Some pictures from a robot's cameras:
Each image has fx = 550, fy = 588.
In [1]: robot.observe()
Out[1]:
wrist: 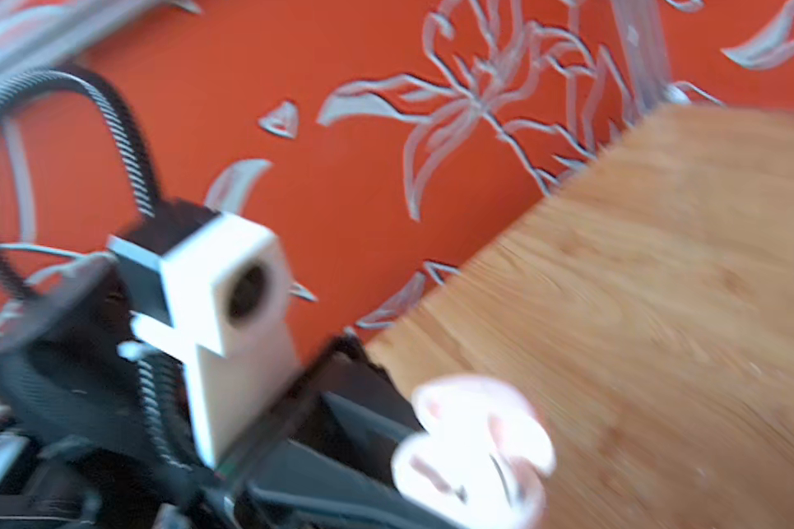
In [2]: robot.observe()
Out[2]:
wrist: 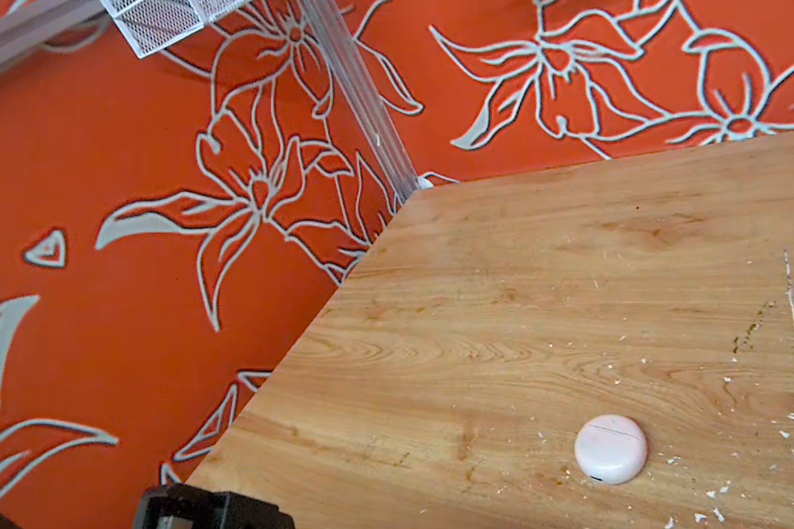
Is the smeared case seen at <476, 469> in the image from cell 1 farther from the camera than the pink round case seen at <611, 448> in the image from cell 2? Nope.
